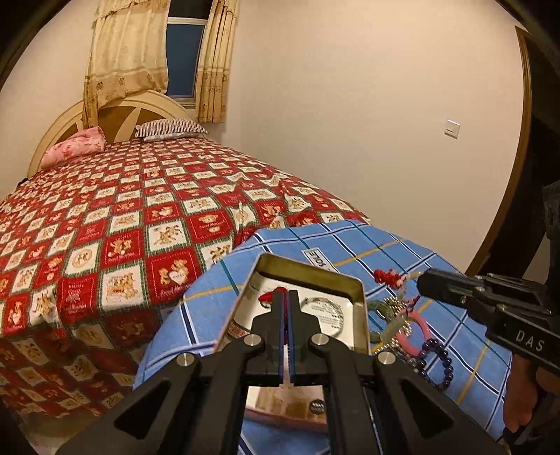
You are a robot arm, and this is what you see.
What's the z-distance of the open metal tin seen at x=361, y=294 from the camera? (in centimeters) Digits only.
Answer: 26.8
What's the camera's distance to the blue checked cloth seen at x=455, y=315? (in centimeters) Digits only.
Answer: 28.4
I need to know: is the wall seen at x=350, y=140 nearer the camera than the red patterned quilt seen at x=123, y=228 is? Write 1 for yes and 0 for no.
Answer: 0
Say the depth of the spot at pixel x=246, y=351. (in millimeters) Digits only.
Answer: 72
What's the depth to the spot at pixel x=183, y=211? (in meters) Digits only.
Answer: 0.452
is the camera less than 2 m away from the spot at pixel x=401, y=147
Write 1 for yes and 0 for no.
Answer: 1
